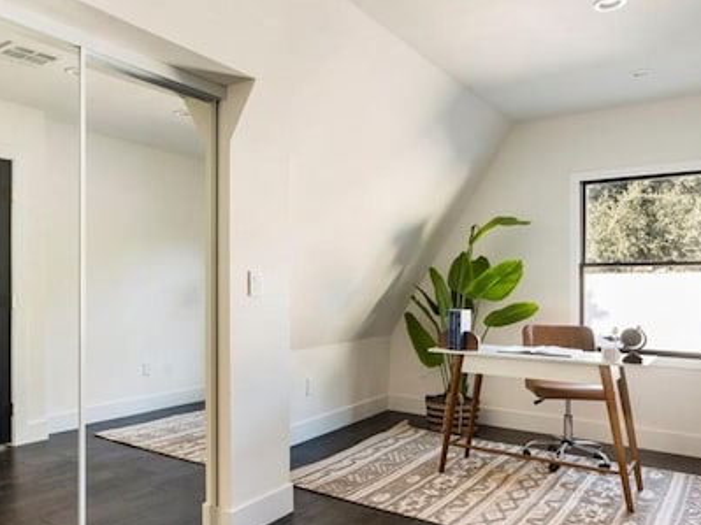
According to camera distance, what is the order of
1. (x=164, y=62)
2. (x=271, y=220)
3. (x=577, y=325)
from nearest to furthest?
(x=164, y=62), (x=271, y=220), (x=577, y=325)

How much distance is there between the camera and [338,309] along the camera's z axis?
4.33 m

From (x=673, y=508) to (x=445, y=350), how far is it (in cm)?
151

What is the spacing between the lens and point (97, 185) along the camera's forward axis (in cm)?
303

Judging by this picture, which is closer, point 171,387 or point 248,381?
point 248,381

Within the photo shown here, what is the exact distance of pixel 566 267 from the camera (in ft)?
14.9

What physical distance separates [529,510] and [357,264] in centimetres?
200

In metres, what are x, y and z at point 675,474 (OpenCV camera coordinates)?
(2.08, 1.37, 3.56)

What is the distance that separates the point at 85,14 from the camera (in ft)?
6.48

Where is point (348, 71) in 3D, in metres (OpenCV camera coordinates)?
(-0.01, -0.99, 3.00)

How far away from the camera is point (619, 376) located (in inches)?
132

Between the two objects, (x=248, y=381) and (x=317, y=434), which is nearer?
(x=248, y=381)

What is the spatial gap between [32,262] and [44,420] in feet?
3.12

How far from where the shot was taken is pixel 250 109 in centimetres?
263

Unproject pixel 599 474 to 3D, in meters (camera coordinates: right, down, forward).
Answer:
(1.59, 1.36, 3.52)

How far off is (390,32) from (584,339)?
8.03ft

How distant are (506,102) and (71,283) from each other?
10.6ft

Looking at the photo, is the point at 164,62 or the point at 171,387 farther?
the point at 171,387

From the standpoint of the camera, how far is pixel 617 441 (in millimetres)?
2926

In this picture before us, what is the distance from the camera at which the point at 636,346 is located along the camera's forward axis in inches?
143

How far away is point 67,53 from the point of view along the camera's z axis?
2.25 m

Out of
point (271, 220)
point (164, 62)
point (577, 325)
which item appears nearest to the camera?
point (164, 62)

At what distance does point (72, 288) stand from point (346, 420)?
2558mm
